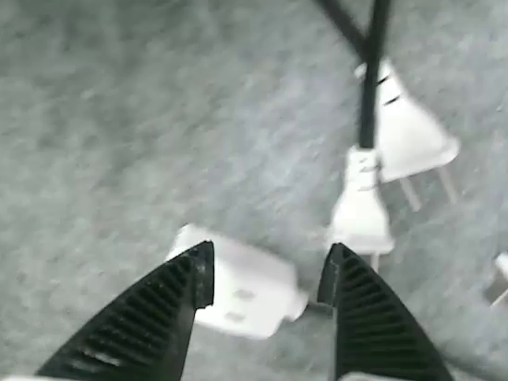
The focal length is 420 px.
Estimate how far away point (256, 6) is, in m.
0.13
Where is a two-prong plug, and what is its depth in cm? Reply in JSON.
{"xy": [408, 134], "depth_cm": 13.6}
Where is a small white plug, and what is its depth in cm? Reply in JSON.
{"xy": [362, 218], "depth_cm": 16.5}
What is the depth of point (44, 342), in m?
0.20
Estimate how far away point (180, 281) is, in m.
0.10
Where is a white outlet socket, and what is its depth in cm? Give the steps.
Pixel: (238, 294)
Edges: (217, 329), (250, 245)
Span in pixels = √((250 - 217)² + (329 - 245)²) = 90 px
Actual span ≈ 3.9 cm
Depth = focal length · actual span / span in pixels = 420 · 3.9 / 90 = 18.2 cm
